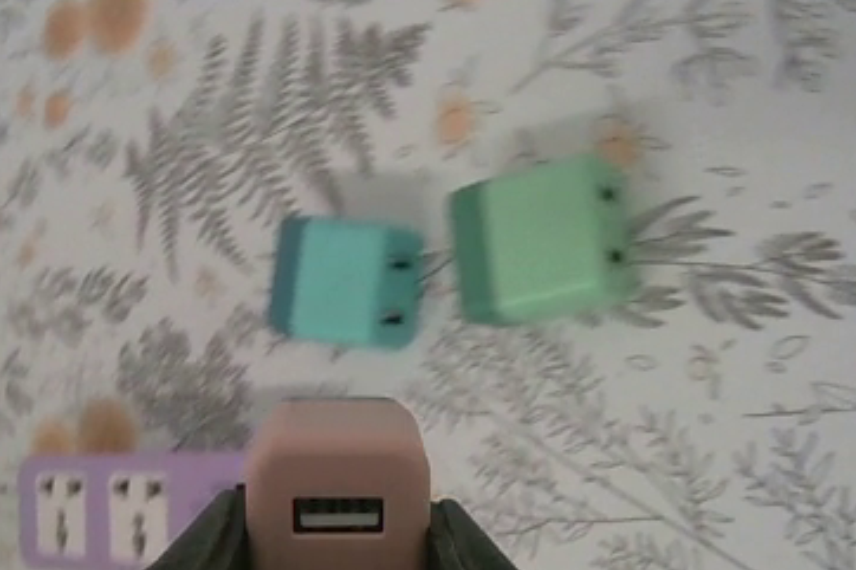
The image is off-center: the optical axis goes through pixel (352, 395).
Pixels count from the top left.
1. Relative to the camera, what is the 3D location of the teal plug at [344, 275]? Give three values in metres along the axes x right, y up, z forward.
(-0.003, 0.039, 0.300)
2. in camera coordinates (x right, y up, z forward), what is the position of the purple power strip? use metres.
(-0.099, -0.048, 0.368)
